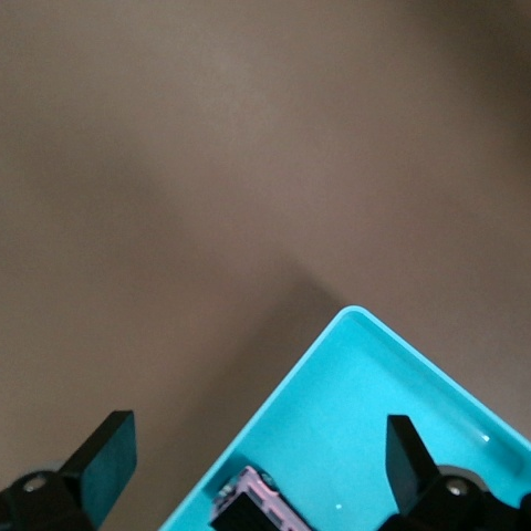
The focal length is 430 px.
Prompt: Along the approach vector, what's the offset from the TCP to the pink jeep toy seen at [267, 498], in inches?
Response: Approximately 7.5 in.

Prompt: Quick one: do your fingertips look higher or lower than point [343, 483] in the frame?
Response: Higher.

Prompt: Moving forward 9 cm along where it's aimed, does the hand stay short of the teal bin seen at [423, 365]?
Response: Yes.

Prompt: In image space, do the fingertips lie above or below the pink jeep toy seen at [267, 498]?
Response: Above.

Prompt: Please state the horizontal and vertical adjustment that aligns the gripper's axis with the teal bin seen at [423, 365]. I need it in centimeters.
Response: 12.1 cm right, 4.4 cm down.

